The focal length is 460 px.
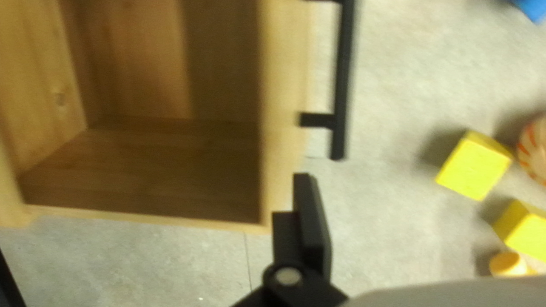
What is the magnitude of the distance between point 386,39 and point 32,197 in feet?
0.85

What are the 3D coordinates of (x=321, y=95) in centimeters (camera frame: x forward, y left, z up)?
(36.3, -3.8, 4.6)

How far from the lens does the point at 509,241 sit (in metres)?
0.35

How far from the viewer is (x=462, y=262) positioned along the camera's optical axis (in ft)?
1.32

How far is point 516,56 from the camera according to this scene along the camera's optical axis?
320 millimetres

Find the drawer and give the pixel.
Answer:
(285, 93)

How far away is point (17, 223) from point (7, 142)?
0.05m

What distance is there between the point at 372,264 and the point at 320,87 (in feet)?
0.59

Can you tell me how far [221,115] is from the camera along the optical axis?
0.39 metres

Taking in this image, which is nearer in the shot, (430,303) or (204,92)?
(430,303)

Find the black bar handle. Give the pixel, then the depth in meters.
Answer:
(344, 58), 0.269 meters

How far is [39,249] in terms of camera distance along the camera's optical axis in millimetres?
515

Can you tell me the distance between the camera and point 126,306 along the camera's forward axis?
53.1 cm

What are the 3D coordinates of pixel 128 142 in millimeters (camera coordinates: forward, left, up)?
(353, 110, 8)

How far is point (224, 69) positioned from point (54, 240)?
29.4 centimetres

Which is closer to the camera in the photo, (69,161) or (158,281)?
(69,161)

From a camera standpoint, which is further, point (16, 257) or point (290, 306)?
point (16, 257)

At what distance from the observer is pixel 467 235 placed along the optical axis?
39.1cm

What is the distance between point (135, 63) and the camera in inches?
14.86
